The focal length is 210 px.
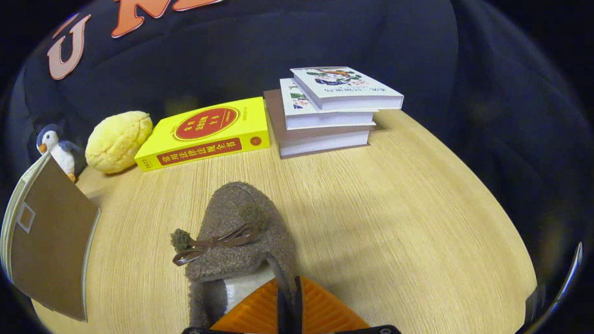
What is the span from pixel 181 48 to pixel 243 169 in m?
0.455

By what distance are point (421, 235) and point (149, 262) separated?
335 millimetres

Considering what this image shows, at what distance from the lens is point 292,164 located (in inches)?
12.70

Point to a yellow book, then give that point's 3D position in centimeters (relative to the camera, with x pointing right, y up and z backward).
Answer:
(204, 133), at (-16.3, 7.2, -34.9)

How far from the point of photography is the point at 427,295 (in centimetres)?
14.4

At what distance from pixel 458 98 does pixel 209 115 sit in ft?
2.871

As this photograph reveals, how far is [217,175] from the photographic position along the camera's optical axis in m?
0.314

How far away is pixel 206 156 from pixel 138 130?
0.554 ft

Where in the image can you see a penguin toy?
[56,148]

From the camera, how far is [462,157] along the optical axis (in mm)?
791

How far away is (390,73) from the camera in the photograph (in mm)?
589

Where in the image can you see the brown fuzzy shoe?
[240,243]

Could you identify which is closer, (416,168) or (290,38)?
(416,168)

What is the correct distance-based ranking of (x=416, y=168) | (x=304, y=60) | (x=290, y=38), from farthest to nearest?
1. (x=304, y=60)
2. (x=290, y=38)
3. (x=416, y=168)

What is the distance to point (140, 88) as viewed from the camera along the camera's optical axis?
46.5 centimetres

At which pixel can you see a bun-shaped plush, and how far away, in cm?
(119,141), 29.6 cm

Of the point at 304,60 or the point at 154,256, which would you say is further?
the point at 304,60

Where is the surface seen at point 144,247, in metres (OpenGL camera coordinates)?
(-0.201, -0.114, -0.205)

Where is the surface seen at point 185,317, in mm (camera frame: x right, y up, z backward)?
(-113, -168, -136)

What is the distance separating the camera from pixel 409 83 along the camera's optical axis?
1.992ft

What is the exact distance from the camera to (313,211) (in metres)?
0.247
